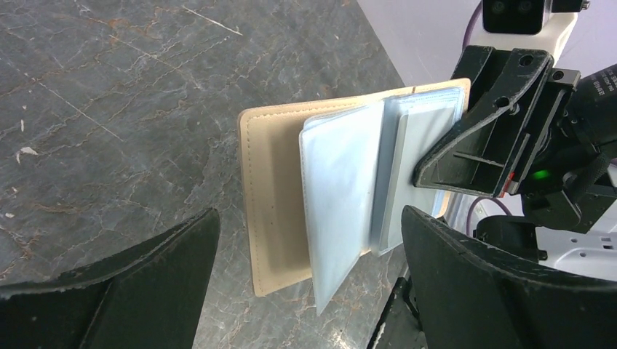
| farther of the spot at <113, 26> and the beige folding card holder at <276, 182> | The spot at <113, 26>. |
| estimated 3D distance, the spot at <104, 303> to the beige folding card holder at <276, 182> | 8 centimeters. |
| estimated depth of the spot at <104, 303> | 7 centimeters. |
